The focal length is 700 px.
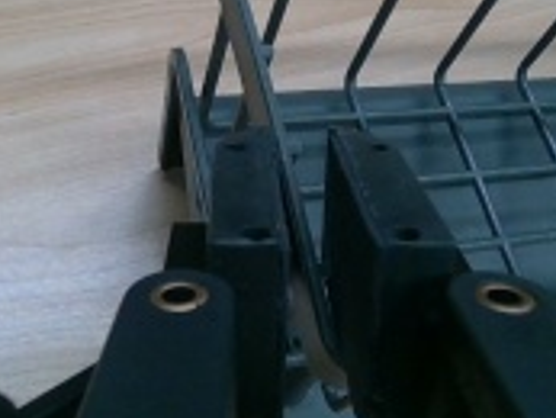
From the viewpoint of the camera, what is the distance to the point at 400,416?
0.085 metres

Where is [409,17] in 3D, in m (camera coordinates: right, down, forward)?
(0.052, -0.076, 0.274)

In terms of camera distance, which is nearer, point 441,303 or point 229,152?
point 441,303

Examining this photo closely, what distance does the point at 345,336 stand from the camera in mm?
92

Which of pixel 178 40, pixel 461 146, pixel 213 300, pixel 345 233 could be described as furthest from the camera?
pixel 178 40

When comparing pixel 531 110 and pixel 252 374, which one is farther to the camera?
pixel 531 110

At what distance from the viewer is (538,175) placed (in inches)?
8.45

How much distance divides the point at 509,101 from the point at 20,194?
0.508 ft

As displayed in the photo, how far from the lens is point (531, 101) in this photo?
225mm

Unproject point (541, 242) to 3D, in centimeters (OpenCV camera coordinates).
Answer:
(7.5, 0.9, 20.7)

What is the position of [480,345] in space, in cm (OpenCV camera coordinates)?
(1.8, 1.2, 6.6)

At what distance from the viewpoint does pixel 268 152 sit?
0.098 meters

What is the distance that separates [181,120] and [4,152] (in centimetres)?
5.8

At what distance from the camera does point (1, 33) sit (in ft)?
0.739

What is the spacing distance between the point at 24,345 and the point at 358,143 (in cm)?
12.2

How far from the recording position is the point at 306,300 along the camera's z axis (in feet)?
0.322

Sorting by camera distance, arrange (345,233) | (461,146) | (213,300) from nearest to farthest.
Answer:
(213,300), (345,233), (461,146)

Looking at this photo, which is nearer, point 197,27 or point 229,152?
point 229,152

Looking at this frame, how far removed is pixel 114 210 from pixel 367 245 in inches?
5.47

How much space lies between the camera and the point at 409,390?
8.4 centimetres

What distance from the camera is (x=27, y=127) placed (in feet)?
0.696
